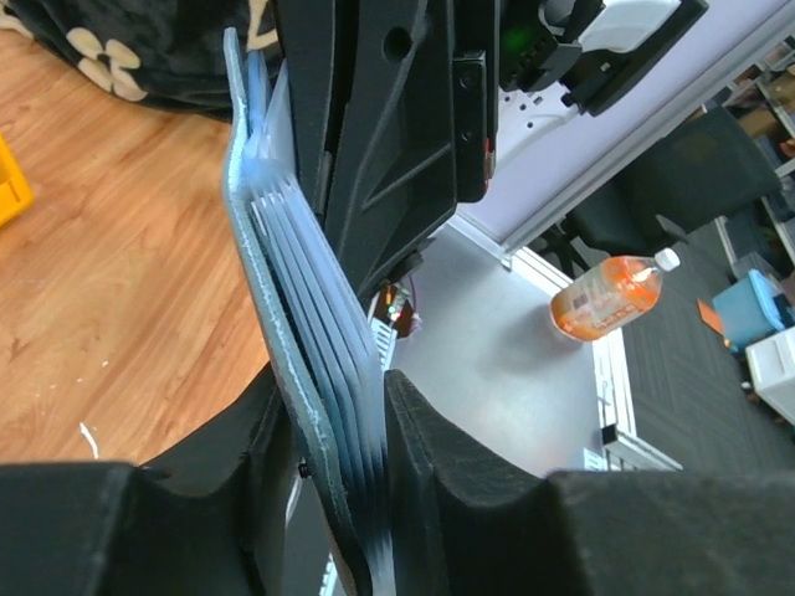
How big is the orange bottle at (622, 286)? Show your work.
True size ≈ 20.6 cm
Edges: (559, 328), (676, 253)
Size in the image = sqrt((676 - 559)^2 + (328 - 253)^2) = 139 px
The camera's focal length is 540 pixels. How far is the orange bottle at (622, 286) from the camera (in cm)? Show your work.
Depth = focal length * true size / size in the image = 540 * 20.6 / 139 = 80.0 cm
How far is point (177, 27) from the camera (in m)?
0.591
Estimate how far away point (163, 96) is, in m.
0.672
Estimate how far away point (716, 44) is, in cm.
66.4
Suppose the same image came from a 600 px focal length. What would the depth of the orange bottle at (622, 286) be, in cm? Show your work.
Depth = focal length * true size / size in the image = 600 * 20.6 / 139 = 88.9 cm
